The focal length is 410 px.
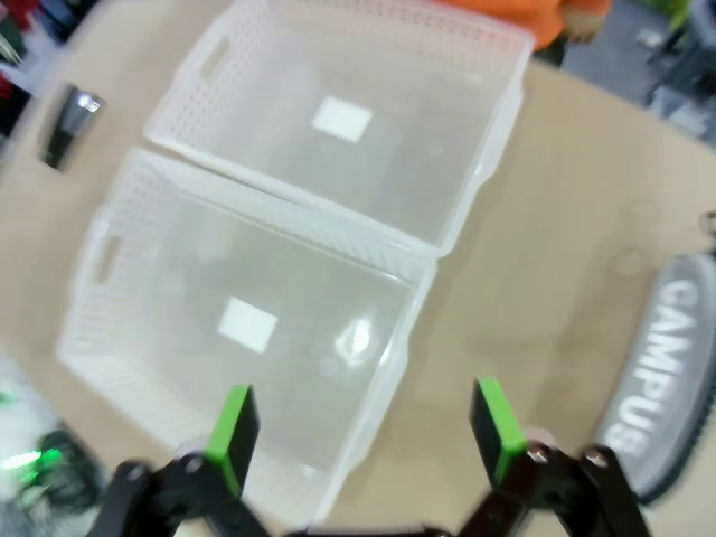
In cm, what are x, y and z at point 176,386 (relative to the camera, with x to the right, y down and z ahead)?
(-18.1, 11.0, 35.9)

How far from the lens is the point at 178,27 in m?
0.447

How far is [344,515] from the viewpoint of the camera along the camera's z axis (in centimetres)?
31.4

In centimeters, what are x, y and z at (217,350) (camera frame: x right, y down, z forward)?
(-13.3, 7.1, 35.7)

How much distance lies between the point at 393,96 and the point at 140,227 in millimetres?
279

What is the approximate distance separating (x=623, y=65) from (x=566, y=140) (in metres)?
1.368

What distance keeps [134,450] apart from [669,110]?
69.69 inches

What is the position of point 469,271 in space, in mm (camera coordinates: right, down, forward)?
(91, -2, 332)

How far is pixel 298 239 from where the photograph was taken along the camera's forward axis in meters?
0.360

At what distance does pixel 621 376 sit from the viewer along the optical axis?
29.0 centimetres

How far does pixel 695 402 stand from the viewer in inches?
7.86

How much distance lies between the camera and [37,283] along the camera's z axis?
419mm

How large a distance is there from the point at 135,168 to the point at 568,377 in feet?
1.391

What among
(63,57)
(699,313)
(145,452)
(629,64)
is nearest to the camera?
(699,313)

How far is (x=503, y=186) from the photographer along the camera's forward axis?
33.9 centimetres

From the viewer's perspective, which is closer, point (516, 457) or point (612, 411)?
point (516, 457)

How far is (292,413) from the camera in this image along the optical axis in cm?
33.5

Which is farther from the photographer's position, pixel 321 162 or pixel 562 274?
pixel 321 162

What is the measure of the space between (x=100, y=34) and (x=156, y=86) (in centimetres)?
23.8

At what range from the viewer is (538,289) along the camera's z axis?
0.319 m

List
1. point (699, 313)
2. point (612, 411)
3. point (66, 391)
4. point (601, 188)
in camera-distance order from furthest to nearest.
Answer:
point (66, 391)
point (601, 188)
point (612, 411)
point (699, 313)

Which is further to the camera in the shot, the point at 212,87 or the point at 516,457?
the point at 212,87

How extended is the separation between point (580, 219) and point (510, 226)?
6.6cm
